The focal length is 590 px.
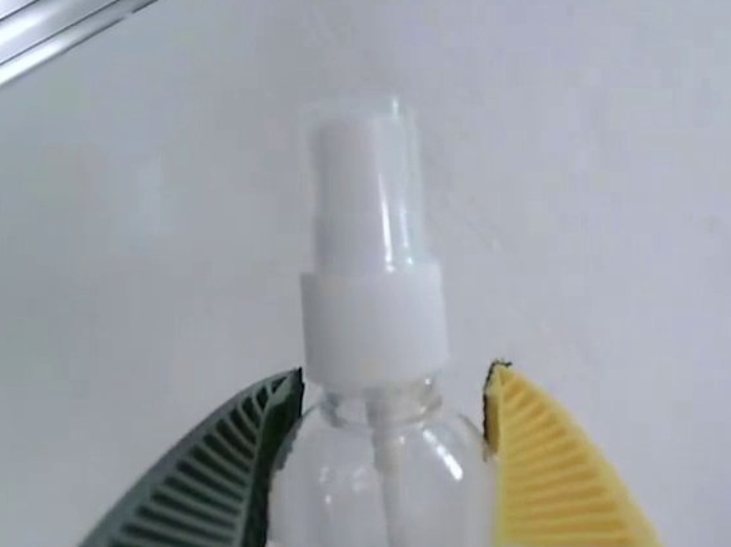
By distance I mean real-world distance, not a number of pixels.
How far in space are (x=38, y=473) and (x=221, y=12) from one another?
8.95 inches

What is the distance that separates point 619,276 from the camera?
0.260 m

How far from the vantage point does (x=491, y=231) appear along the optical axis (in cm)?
26.6

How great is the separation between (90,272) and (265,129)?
4.06 inches

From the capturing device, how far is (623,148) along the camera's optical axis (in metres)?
0.274

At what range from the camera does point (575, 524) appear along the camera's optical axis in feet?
0.332

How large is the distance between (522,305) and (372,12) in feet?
0.528

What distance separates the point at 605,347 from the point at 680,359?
3.1cm

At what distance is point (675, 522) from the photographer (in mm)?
232

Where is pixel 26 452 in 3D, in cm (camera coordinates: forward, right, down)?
(24.6, -14.3, 7.6)

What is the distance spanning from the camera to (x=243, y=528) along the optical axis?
0.344ft

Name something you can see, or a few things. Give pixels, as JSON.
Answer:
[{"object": "white sprayer", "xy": [370, 303]}, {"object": "held bottle", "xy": [380, 483]}]

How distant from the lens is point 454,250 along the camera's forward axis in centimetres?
26.4

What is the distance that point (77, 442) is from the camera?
24.7cm

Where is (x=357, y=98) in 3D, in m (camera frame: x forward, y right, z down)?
(0.281, -0.004, -0.084)
